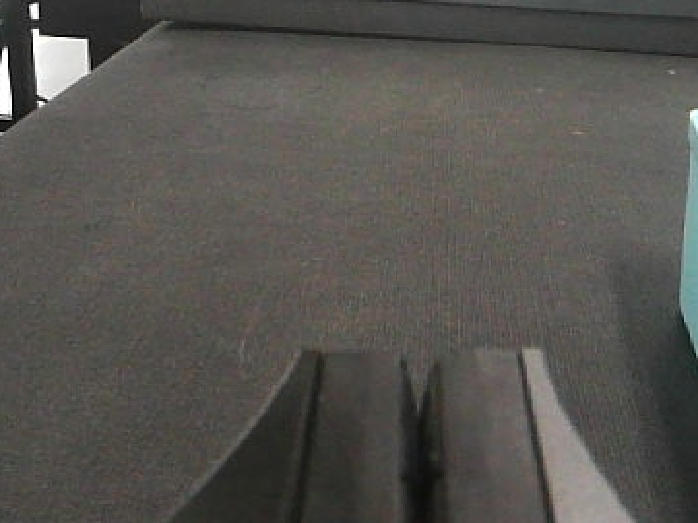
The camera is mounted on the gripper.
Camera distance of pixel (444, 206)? I'd estimate 59.1 centimeters.
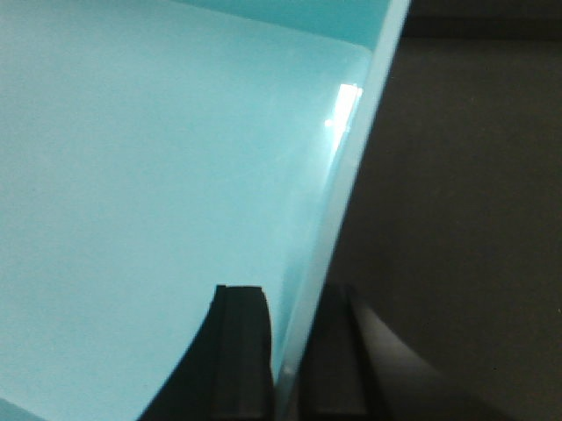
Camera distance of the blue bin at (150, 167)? I'd estimate 20.2 centimeters.
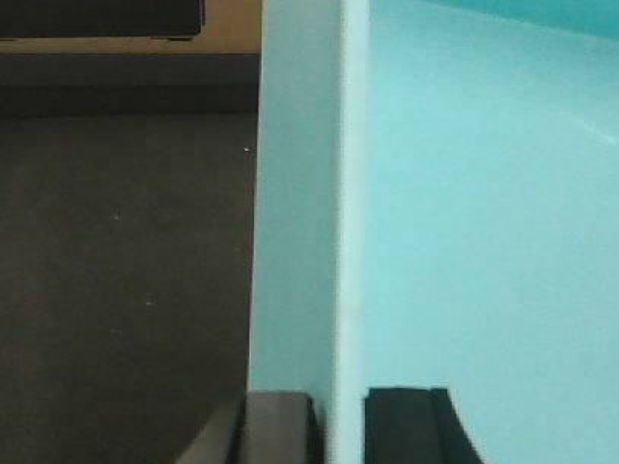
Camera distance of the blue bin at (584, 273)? I'd estimate 22.6 centimeters.
